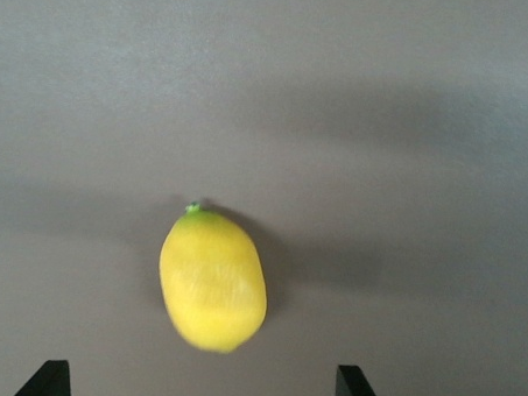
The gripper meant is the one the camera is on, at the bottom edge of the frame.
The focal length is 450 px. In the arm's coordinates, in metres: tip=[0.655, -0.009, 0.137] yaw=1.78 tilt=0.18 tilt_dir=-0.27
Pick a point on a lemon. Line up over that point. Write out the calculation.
Lemon: pixel (212, 281)
Where the gripper would land: (227, 283)
Offset right in the picture ~ -0.009 m
Offset up in the picture ~ 0.002 m
Picture right, in the arm's axes = (cos(yaw), sin(yaw)) = (cos(1.78), sin(1.78)) = (-0.208, 0.978)
Picture up, in the arm's axes = (-sin(yaw), cos(yaw)) = (-0.978, -0.208)
Move = offset right * picture right + offset up * picture up = -0.009 * (-0.208, 0.978) + 0.002 * (-0.978, -0.208) = (0.000, -0.009) m
New position = tip + move = (0.655, -0.009) + (0.000, -0.009) = (0.655, -0.018) m
Distance to move = sqrt(0.000**2 + (-0.009)**2) = 0.009 m
Lined up already (within 0.02 m)? 0.009 < 0.02, so yes
